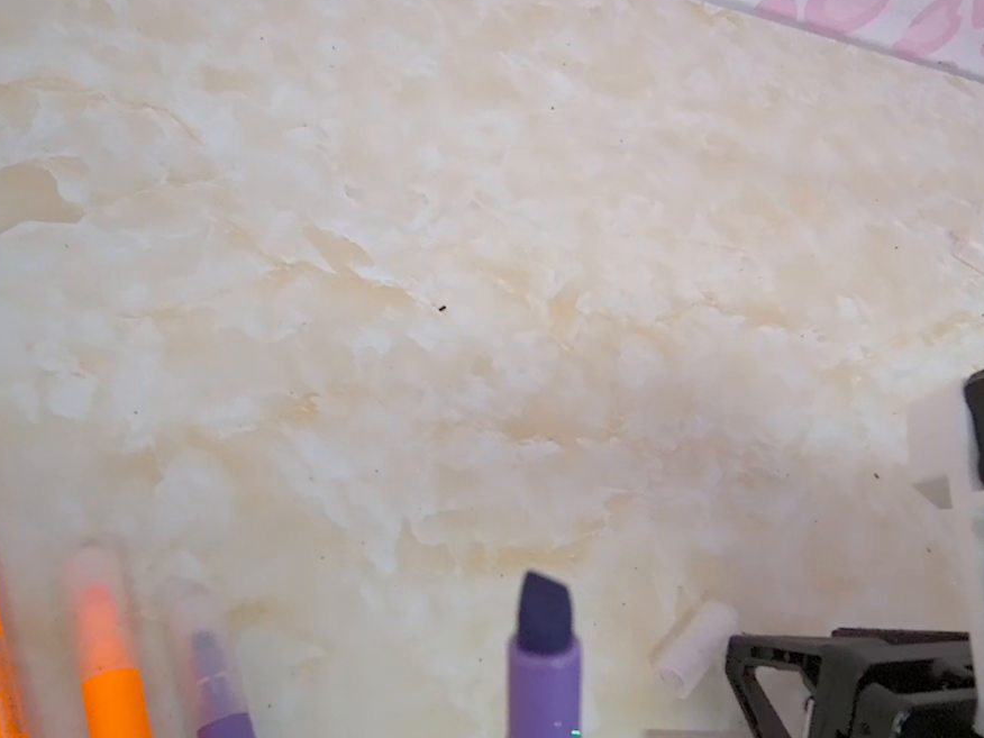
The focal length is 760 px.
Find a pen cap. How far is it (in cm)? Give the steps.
Position in the image: (194, 610)
Endpoints: (185, 581), (220, 718)
Span in the image = sqrt((220 - 185)^2 + (718 - 581)^2) = 141 px
True span ≈ 4.2 cm
Depth = focal length * true span / span in the image = 760 * 4.2 / 141 = 22.6 cm
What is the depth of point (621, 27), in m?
0.439
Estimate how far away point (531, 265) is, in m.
0.343
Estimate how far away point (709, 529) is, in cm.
31.6
